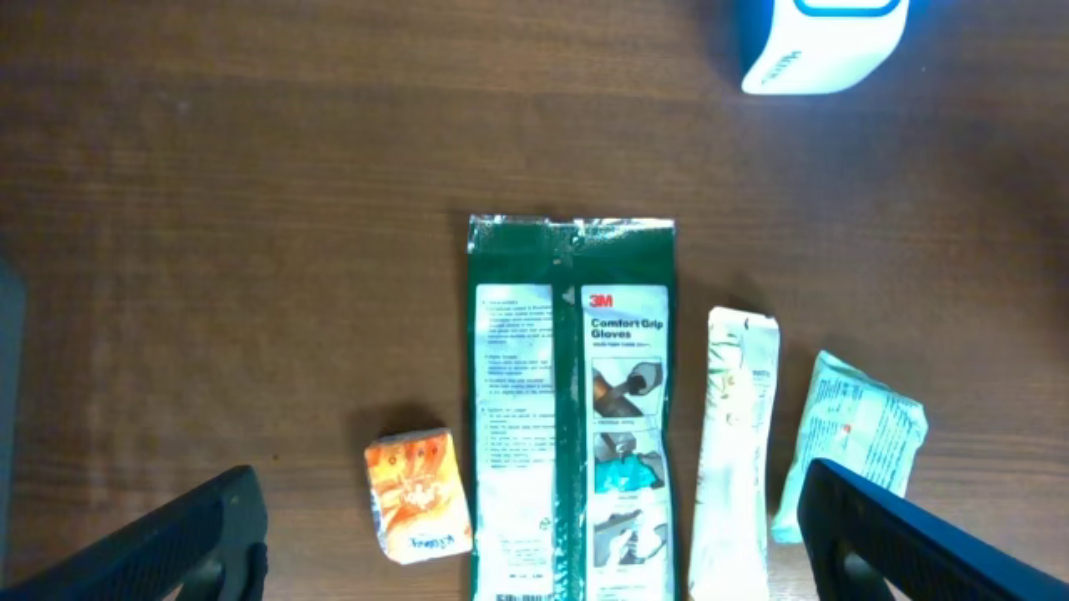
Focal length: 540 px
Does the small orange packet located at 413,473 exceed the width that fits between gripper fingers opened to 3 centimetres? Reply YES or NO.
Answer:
YES
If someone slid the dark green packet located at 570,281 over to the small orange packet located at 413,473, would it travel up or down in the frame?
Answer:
down
